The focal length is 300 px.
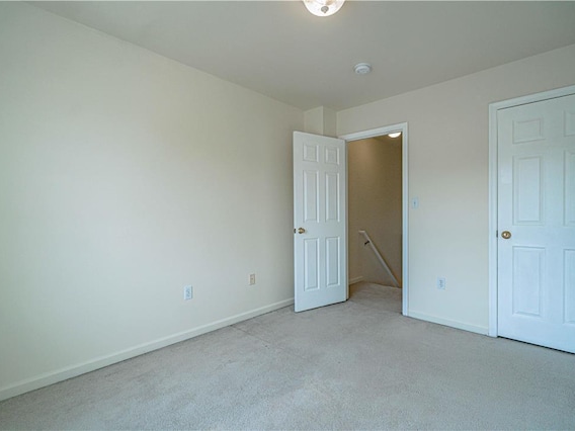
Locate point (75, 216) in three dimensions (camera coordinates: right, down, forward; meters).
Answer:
(-1.45, 0.00, 2.10)

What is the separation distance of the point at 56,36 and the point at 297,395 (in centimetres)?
278

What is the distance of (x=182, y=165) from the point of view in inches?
105

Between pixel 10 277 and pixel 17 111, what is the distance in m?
1.02

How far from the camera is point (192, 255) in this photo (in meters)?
2.75

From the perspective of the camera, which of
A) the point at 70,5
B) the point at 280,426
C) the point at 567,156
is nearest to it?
the point at 280,426

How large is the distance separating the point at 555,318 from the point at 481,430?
1497 millimetres

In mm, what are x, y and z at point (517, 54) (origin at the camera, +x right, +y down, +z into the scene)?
(1873, -1312, 2421)

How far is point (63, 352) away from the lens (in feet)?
6.77

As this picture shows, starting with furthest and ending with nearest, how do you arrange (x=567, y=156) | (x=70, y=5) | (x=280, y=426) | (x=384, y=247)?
1. (x=384, y=247)
2. (x=567, y=156)
3. (x=70, y=5)
4. (x=280, y=426)

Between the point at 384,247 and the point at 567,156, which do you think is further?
the point at 384,247

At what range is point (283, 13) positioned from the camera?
197cm

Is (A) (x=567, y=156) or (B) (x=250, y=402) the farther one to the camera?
(A) (x=567, y=156)

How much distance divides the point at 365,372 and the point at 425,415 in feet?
1.61

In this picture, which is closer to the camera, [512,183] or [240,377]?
[240,377]

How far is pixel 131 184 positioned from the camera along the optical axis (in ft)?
7.75

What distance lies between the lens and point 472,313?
2806 mm

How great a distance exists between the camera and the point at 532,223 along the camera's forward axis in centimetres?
249

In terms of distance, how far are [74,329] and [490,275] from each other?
3359 mm

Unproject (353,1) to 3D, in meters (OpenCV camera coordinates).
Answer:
(0.41, -1.31, 1.84)

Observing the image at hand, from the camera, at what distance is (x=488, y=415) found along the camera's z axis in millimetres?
1624

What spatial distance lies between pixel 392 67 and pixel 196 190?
2066 mm

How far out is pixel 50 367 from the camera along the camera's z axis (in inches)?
79.5
